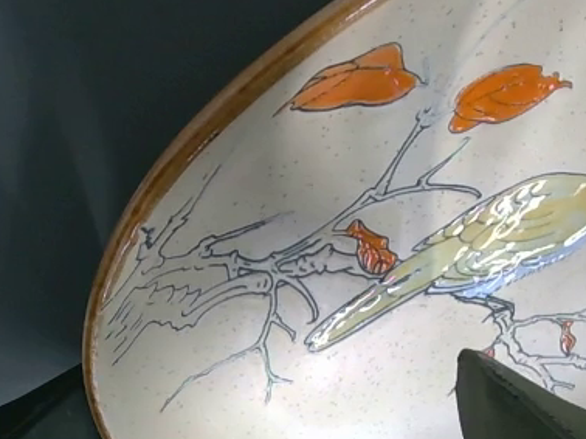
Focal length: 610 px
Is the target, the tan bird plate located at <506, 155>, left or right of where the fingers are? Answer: Right.
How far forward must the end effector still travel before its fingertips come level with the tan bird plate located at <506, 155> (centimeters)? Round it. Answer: 3 cm.
